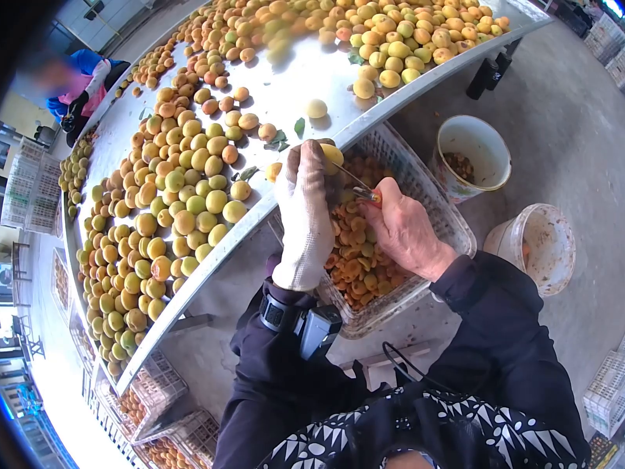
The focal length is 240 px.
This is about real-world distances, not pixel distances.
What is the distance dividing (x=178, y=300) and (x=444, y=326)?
0.752 metres

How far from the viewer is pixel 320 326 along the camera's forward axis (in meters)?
0.232

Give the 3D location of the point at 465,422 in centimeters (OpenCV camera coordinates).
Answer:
(15.8, 20.1, 15.8)

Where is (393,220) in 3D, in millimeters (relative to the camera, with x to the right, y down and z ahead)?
(90, -16, 257)

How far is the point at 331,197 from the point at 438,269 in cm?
15.3

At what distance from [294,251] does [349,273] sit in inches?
17.12

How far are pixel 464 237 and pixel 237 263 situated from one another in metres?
0.680

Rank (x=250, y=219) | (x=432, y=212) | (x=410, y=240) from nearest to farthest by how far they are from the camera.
(x=410, y=240)
(x=250, y=219)
(x=432, y=212)

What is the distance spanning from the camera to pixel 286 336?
266 millimetres

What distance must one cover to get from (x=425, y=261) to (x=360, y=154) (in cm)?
54.8

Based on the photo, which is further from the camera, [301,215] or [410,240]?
[410,240]

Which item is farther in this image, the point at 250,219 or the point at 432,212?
the point at 432,212

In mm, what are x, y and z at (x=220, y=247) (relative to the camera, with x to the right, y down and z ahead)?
(-141, 19, 349)

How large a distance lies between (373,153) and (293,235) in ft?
1.753

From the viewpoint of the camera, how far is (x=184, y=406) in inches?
33.04

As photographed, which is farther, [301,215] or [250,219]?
[250,219]

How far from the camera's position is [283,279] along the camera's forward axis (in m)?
0.251

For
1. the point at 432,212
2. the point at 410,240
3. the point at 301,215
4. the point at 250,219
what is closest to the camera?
the point at 301,215

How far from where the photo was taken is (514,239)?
448 millimetres

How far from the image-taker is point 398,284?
2.117 feet

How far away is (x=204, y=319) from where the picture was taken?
2.729ft

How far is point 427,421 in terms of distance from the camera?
149 millimetres

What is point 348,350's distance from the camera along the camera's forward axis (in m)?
0.712
